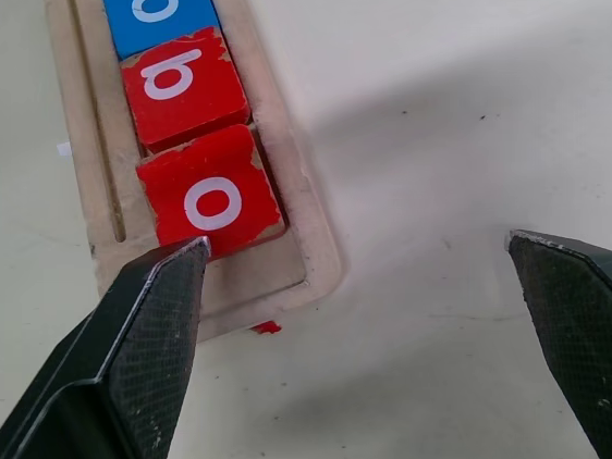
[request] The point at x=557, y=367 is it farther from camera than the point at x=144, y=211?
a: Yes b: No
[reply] b
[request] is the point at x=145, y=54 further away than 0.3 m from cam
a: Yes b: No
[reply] b
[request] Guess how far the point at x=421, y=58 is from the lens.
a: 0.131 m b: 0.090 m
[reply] a
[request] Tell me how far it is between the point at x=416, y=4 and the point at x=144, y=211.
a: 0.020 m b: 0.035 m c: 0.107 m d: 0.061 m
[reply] c
